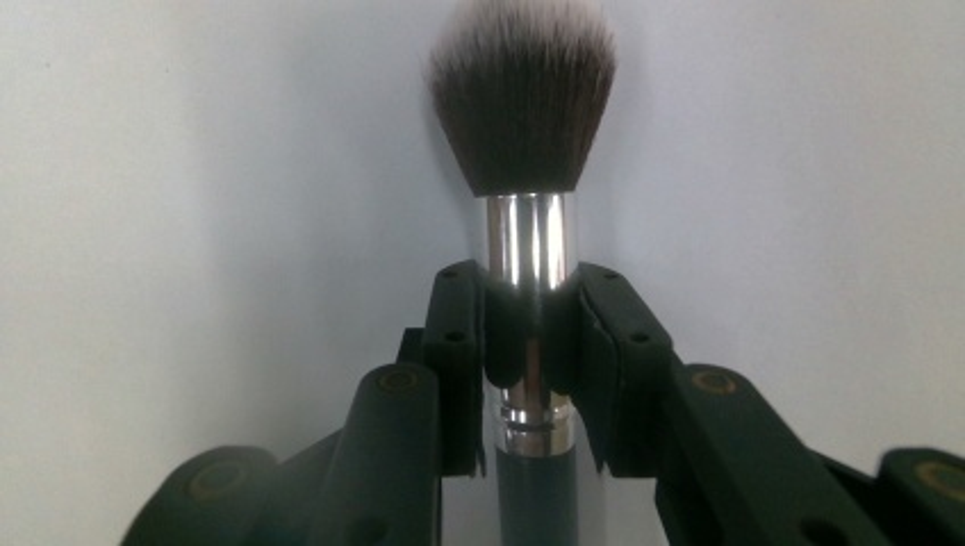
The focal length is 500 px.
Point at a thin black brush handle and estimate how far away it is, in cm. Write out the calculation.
Pixel: (538, 478)
Opposite edges: (500, 499), (575, 497)
Size in pixels = √((575 − 500)² + (499 − 497)²) = 75 px
Physical size ≈ 1.3 cm
Depth = focal length × physical size / size in pixels = 500 × 1.3 / 75 = 8.7 cm
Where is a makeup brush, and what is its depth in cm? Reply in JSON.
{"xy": [524, 62], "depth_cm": 7.8}
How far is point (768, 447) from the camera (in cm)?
5.3
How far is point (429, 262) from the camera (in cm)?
10.8
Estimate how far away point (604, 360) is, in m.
0.073
